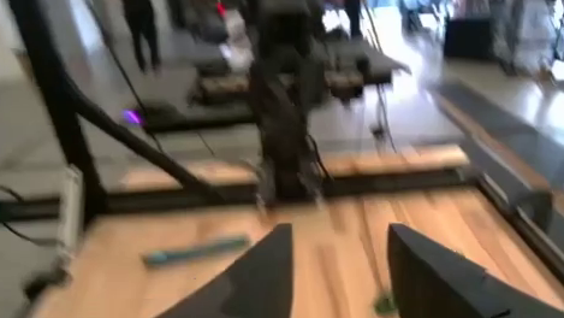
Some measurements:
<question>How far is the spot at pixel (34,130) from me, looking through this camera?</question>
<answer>3521 mm</answer>
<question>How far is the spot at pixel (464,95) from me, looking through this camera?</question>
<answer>3645 mm</answer>
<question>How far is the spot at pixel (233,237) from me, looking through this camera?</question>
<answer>649 mm</answer>
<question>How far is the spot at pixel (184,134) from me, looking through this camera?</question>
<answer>1029 mm</answer>
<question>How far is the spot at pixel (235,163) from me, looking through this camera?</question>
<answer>883 mm</answer>
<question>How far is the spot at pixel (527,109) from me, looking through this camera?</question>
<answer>3225 mm</answer>
